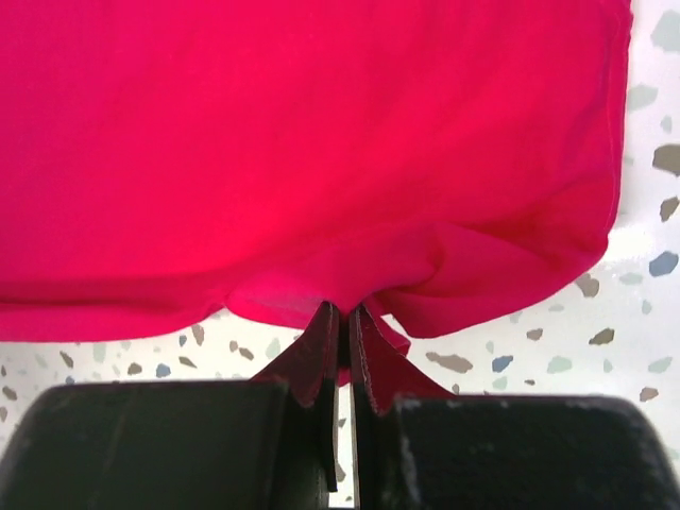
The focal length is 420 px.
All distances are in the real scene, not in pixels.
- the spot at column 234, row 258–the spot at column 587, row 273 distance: 9.2 inches
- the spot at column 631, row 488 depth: 1.1 inches
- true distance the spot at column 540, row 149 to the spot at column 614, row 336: 4.8 inches
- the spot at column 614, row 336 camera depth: 9.8 inches
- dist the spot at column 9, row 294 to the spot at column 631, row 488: 18.1 inches
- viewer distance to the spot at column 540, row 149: 9.1 inches
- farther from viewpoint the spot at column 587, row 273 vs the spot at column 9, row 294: the spot at column 9, row 294
